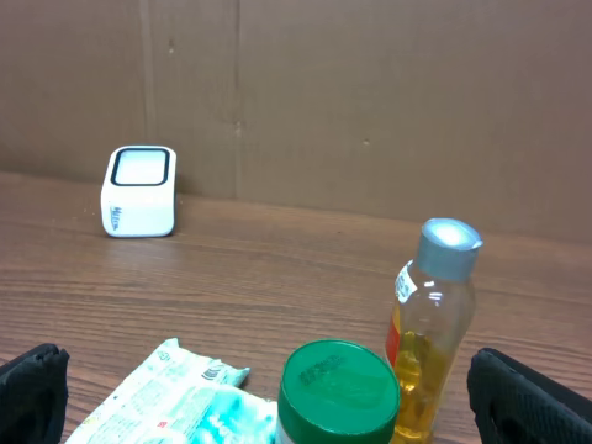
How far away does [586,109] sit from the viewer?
20.67 inches

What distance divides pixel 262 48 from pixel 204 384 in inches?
17.46

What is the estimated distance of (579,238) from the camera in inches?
23.42

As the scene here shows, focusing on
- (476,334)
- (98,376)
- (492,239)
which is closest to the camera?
(98,376)

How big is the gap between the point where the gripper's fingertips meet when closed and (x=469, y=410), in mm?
276

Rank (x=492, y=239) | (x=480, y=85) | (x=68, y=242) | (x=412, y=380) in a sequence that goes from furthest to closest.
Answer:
(x=492, y=239) → (x=480, y=85) → (x=68, y=242) → (x=412, y=380)

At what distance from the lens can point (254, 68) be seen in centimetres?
56.0

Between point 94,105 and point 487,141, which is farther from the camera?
point 94,105

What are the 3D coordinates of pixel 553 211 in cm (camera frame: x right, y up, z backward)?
(36.6, 1.5, -58.4)

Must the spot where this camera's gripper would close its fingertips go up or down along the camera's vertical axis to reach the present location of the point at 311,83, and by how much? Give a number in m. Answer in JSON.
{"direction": "up", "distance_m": 0.228}

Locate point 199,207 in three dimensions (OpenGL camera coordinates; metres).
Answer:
(-0.149, 0.022, -0.607)

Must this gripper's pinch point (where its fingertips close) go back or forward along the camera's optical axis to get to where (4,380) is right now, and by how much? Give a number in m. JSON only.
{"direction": "back", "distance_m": 0.023}

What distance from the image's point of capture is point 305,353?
0.231 metres

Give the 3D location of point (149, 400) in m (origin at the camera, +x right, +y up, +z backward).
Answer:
(-0.098, -0.119, -0.263)

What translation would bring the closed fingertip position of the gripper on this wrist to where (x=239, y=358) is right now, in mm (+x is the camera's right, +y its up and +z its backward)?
(-43, -81, -242)

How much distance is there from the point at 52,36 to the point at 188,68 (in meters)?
0.220

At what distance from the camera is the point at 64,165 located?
2.202ft

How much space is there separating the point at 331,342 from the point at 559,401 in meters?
0.177

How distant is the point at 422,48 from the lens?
52.1 centimetres

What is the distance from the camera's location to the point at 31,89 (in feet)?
2.046

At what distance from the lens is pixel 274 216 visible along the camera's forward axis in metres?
0.599

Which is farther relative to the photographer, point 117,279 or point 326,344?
point 117,279

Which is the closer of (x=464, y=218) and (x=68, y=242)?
(x=68, y=242)

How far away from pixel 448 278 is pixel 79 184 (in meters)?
0.637

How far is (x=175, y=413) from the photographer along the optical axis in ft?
0.830

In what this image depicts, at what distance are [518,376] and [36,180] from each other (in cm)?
76.3

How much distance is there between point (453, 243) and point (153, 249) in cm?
37.7
